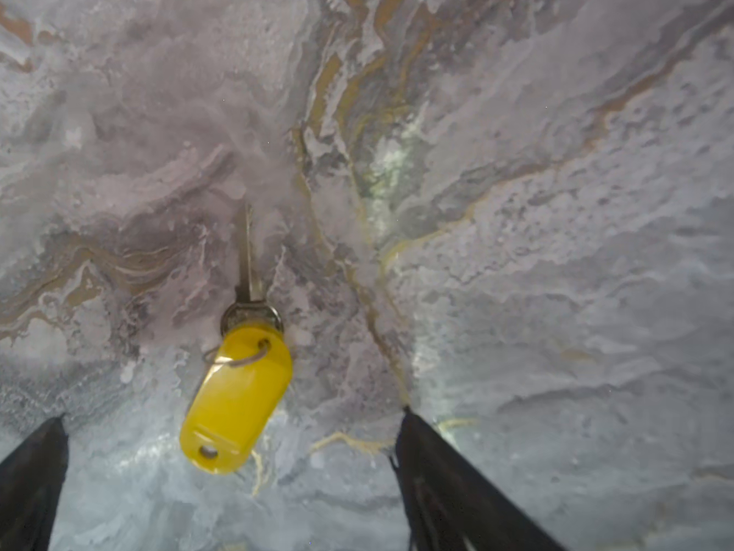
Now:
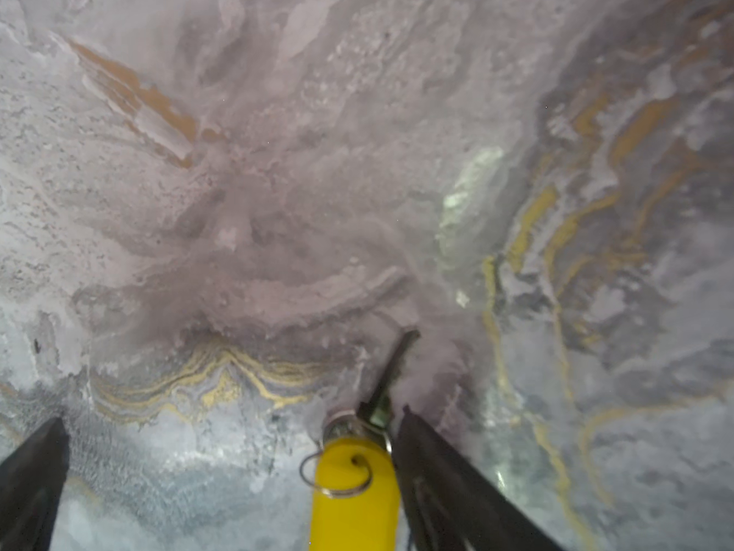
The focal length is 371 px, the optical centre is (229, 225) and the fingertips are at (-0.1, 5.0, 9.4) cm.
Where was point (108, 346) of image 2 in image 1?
out of view
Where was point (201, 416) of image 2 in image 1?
[69, 318]
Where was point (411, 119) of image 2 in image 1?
[220, 5]
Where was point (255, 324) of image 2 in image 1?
[108, 219]
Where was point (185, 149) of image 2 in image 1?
[24, 53]
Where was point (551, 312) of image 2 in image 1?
[346, 167]
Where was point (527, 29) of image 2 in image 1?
out of view
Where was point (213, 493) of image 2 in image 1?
[88, 392]
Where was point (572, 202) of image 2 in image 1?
[351, 68]
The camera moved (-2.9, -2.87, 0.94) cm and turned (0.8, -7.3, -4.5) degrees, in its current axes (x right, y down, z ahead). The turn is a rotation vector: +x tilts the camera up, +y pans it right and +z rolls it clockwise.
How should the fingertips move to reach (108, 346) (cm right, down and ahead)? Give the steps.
In image 1: out of view, so can't triangulate
Depth: about 12.0 cm
Right of the camera: about -3.9 cm
Down from the camera: about 3.7 cm
From the fingertips = (right, down, depth) - fingertips = (-3.9, 3.7, 12.0) - (-0.1, 5.0, 9.4) = (-3.8, -1.3, 2.6) cm
Between the fingers? no
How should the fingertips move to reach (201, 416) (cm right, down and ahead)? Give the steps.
In image 1: (69, 318)
Lens distortion: small
Without the rotation = (69, 318) rotated by (-0.8, 7.3, 4.5) degrees = (115, 309)
Disparity in y = 309 - 416 = -107 px
Pixels from centre = 309 - 225 = 84 px
Depth = (focal length * move down - pixels from centre * move ahead) / disparity = (371 * (-2.87) - 84 * 0.94) / (-107) = (-1064.77 - 78.96) / (-107) = -1143.73 / (-107) = 10.7 cm
Right of the camera: about -0.8 cm
Down from the camera: about 5.2 cm
From the fingertips = (right, down, depth) - fingertips = (-0.8, 5.2, 10.7) - (-0.1, 5.0, 9.4) = (-0.7, 0.2, 1.3) cm
Between the fingers? maybe
